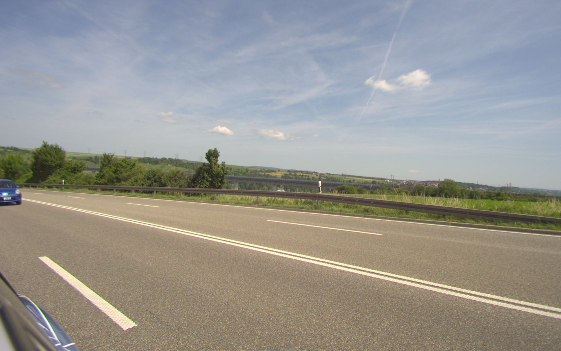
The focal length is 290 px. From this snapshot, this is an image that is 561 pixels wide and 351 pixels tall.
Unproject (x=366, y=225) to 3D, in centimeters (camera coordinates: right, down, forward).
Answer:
(294, 160, 946)

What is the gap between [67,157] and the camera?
55.8m

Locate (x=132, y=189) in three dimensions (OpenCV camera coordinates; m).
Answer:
(-13.07, 1.34, 26.54)

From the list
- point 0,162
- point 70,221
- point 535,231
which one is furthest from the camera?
point 0,162

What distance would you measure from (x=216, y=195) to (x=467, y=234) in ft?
47.0

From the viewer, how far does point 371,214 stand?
11.6 meters

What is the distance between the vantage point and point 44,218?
11.7 metres

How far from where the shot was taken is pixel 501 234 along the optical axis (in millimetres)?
7795

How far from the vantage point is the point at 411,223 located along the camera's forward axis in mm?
9756

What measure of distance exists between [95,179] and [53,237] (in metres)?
36.1

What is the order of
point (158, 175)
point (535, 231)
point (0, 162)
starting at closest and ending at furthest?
point (535, 231) → point (158, 175) → point (0, 162)

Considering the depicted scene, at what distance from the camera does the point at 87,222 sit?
10555 mm

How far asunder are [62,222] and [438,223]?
13123 mm

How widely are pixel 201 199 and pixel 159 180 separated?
34.9ft

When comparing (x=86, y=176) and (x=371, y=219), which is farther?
(x=86, y=176)

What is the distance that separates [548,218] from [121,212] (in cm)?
1606

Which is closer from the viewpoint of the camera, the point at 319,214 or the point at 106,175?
the point at 319,214

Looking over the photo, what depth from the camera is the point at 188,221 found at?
10491 millimetres

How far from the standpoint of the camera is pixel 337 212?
1261 centimetres

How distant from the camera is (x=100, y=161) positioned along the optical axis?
38.7 m

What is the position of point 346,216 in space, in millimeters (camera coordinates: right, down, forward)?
(2890, 1653, 11968)

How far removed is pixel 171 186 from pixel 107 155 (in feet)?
58.6

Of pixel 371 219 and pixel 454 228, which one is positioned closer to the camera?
pixel 454 228
